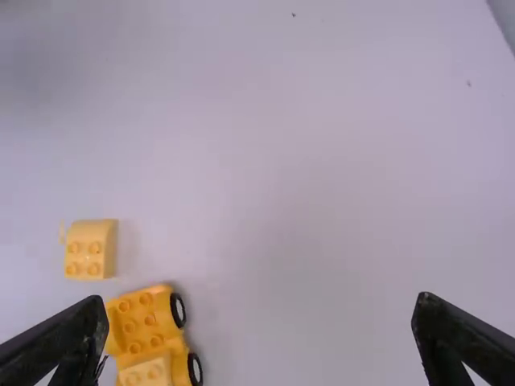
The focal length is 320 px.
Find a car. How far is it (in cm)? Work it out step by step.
Location: (146, 326)
Opposite edges: (110, 354), (183, 333)
Size in the image = √((183 - 110)² + (354 - 333)²) = 76 px
Actual size ≈ 5.6 cm
Depth = focal length · actual size / size in the image = 320 · 5.6 / 76 = 23.6 cm
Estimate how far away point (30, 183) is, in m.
0.273
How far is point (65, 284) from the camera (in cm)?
26.3
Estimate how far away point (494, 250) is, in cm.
26.8
